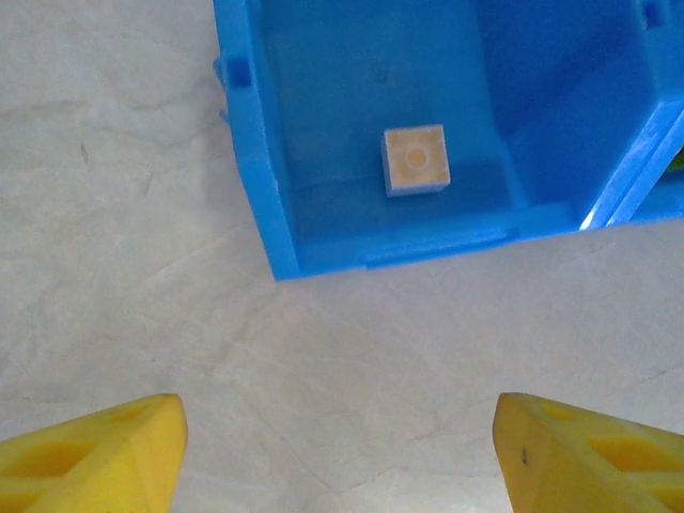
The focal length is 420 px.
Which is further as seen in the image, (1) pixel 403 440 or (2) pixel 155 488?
(1) pixel 403 440

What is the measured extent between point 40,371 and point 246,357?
114 millimetres

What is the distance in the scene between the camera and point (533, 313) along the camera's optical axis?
244 millimetres

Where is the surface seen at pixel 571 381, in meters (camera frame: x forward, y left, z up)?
(0.241, -0.136, -0.071)

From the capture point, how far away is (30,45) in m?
0.247

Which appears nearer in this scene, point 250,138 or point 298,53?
point 250,138

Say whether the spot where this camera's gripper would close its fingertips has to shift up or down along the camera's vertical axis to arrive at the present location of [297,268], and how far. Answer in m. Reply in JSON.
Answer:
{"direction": "up", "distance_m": 0.031}

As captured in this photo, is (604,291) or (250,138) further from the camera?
(604,291)

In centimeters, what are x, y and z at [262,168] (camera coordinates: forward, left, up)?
(13.4, 2.3, 2.9)

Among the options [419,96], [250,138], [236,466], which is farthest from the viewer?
[419,96]

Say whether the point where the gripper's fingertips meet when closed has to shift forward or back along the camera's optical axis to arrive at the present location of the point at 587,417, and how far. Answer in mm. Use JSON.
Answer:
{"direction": "back", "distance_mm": 17}

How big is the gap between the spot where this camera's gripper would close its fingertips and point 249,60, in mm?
112

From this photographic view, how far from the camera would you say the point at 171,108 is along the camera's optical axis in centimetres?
24.7

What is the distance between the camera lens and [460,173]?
0.245m

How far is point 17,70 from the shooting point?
24.6 centimetres

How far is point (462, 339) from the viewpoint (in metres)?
0.241

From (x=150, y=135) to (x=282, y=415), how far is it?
17.9cm

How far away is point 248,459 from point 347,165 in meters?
0.175

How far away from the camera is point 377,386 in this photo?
237 millimetres

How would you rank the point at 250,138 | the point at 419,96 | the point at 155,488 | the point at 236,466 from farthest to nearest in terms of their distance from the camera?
the point at 419,96 → the point at 236,466 → the point at 250,138 → the point at 155,488

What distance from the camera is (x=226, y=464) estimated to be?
23.0 centimetres

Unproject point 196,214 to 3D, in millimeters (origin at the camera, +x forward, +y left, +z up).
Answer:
(242, 81, 25)

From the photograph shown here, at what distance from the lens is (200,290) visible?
0.781 ft

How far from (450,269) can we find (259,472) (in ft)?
0.514

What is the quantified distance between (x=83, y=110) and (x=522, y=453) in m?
0.277

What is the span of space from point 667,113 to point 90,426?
190 mm

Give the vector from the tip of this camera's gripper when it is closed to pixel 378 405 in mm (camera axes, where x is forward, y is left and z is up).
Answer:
(143, -23, -48)
